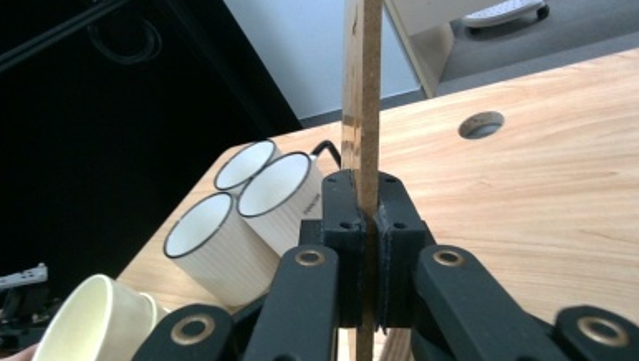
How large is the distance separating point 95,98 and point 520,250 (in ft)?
5.13

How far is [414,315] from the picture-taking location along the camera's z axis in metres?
0.07

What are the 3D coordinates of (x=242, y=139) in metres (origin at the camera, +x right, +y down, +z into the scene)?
(-0.407, -0.216, 1.921)

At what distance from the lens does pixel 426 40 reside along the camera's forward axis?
1.66 m

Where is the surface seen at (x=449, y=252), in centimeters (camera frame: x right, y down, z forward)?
(2.7, 1.5, 7.3)

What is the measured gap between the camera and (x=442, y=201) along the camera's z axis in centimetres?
34.7

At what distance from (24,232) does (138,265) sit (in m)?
0.90

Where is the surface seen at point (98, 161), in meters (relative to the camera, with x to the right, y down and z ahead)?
(-0.847, -0.074, 1.393)

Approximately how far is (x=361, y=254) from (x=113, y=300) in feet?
0.87

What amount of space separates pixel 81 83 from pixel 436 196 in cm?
147.4

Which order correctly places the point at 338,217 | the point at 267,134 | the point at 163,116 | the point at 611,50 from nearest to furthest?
the point at 338,217 < the point at 611,50 < the point at 163,116 < the point at 267,134

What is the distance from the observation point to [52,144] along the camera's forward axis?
127.4 cm

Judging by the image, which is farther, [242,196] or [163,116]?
[163,116]

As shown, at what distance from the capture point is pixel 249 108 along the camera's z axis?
5.737 feet

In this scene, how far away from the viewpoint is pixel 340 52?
66.26 inches

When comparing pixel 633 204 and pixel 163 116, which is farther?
pixel 163 116

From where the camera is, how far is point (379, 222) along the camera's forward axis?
0.08 m

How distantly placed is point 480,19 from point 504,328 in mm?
2056

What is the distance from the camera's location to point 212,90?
1.75m

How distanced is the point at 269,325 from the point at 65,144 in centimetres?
155.5

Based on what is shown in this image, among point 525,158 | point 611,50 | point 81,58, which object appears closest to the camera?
point 525,158

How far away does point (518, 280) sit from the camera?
0.25 meters

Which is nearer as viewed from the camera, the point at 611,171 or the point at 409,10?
the point at 611,171
